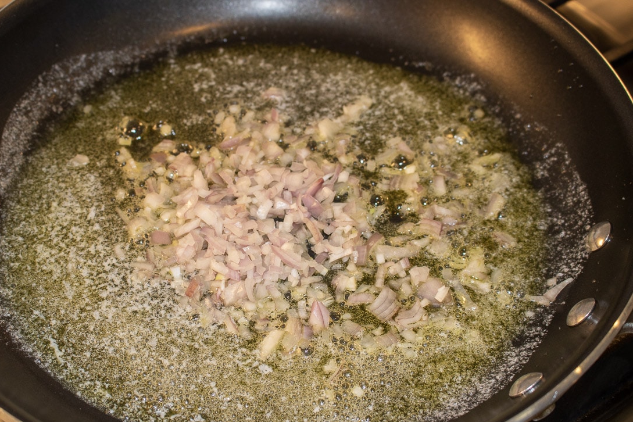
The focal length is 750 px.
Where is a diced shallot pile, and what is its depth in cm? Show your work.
Pixel: (297, 233)
Edges: (119, 196), (498, 272)
Size in pixels = √((498 − 119)² + (272 − 196)²) = 387 px
Physical size ≈ 16.5 cm
Distance = focal length × physical size / size in pixels = 750 × 16.5 / 387 = 32.0 cm
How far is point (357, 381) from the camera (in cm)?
29.0
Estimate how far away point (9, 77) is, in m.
0.36
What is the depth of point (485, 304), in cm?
30.9
